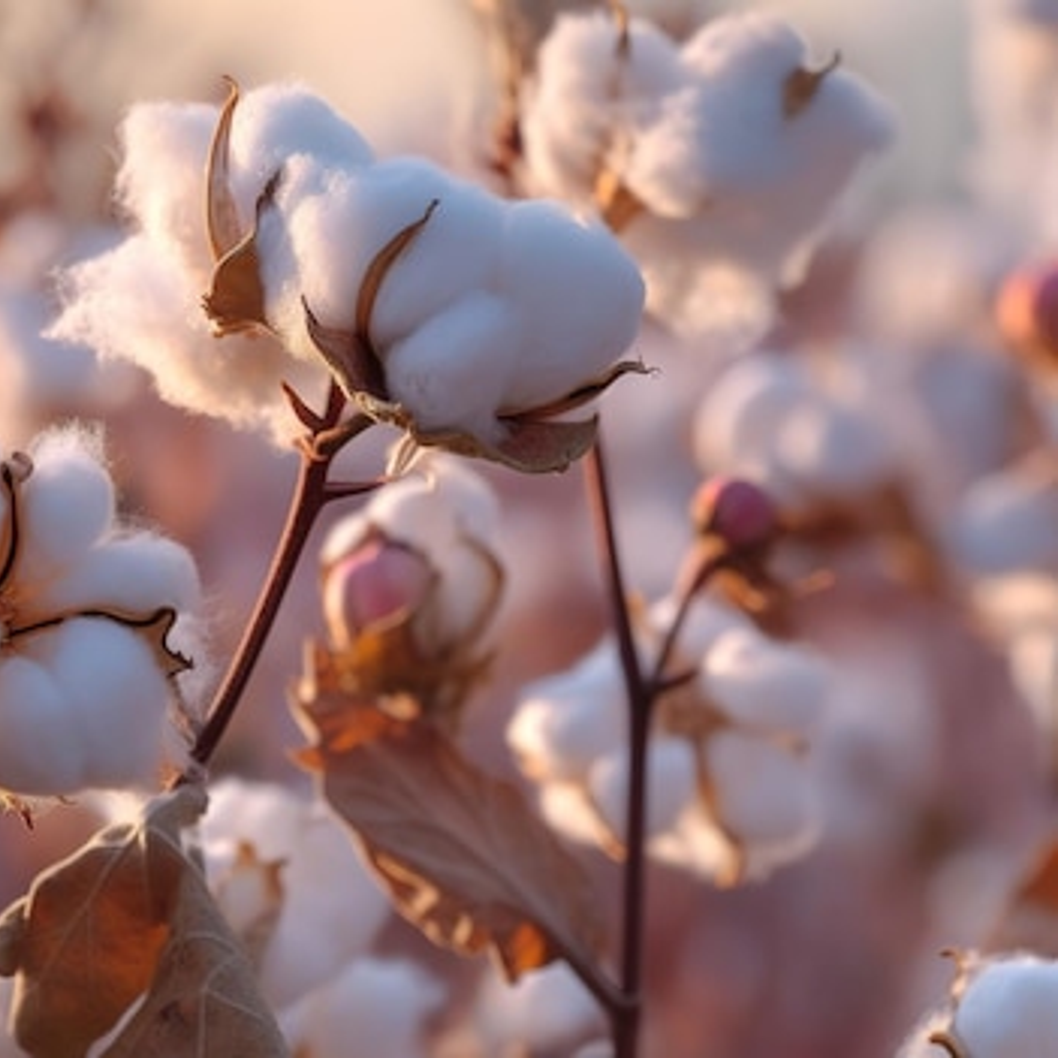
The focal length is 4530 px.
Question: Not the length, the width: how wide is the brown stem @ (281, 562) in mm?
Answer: 5 mm.

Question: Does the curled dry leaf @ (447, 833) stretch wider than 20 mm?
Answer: Yes.

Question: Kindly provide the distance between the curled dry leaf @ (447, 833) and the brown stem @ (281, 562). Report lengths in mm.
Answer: 196 mm.

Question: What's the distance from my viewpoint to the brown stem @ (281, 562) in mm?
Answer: 869 mm.

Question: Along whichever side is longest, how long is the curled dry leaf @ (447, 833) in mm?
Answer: 101 mm.

